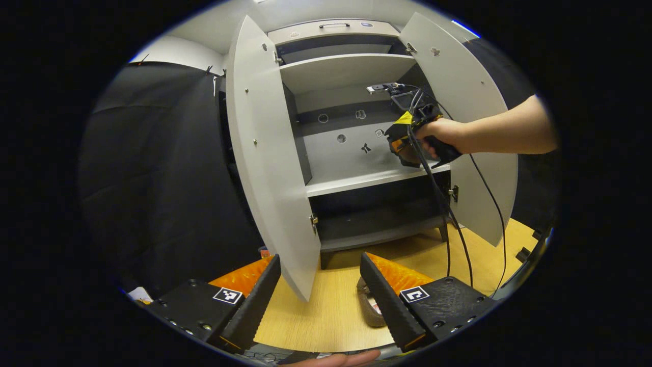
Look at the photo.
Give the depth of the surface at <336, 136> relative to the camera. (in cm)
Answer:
It's 57.3 cm away.
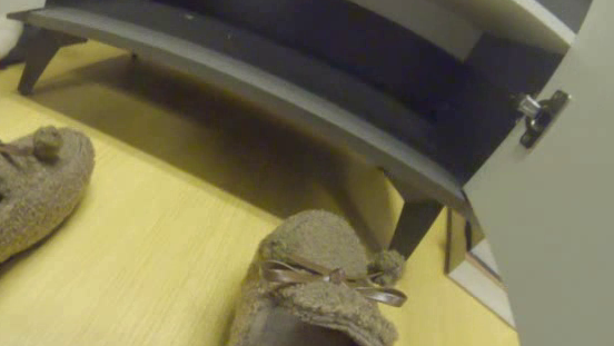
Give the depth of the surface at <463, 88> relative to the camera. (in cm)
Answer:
It's 45.3 cm away.
